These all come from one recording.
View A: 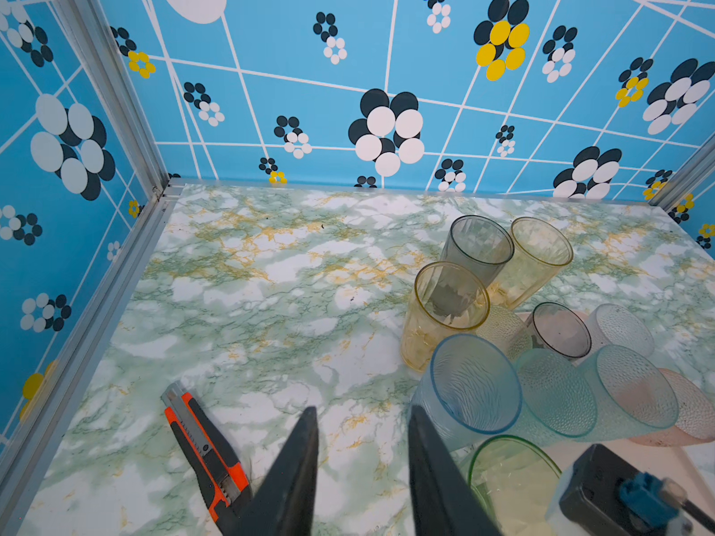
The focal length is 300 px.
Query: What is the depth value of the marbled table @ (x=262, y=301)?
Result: Roughly 45.9 centimetres.
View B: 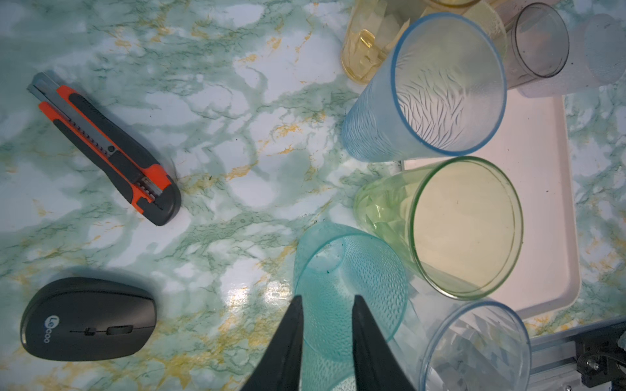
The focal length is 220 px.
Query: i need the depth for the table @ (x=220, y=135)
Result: Roughly 23.6 centimetres from the viewpoint.
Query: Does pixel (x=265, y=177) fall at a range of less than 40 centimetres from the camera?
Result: Yes
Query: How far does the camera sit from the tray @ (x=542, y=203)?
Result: Roughly 32.5 centimetres from the viewpoint.
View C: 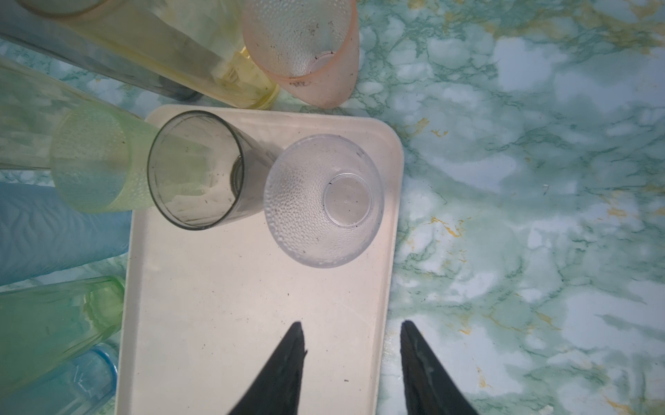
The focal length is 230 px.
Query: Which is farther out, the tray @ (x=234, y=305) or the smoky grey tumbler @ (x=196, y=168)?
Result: The tray sits farther back.
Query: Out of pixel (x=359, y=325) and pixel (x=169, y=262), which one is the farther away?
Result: The more distant is pixel (x=169, y=262).
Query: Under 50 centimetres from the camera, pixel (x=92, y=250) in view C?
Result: Yes
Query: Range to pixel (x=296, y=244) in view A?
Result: Roughly 53.2 centimetres from the viewpoint.
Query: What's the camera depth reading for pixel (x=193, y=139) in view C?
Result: It's 17.4 centimetres away.
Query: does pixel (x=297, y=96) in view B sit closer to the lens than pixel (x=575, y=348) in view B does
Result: Yes
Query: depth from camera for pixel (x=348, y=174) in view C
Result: Around 20.8 centimetres.
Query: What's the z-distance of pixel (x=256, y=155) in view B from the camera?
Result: Close to 24.4 centimetres.
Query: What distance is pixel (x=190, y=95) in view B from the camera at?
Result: Approximately 23.0 centimetres.
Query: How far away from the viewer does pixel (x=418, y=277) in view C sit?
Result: 20.6 centimetres from the camera.
